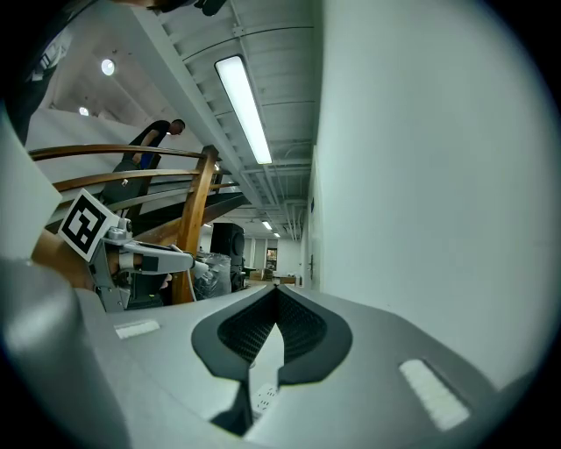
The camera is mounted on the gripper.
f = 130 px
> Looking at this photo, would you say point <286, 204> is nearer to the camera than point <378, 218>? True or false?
false
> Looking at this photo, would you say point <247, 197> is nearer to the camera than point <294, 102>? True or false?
false
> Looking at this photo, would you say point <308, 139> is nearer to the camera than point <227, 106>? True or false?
false
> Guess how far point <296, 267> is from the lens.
approximately 4.17 meters
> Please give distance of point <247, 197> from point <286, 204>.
approximately 0.84 meters
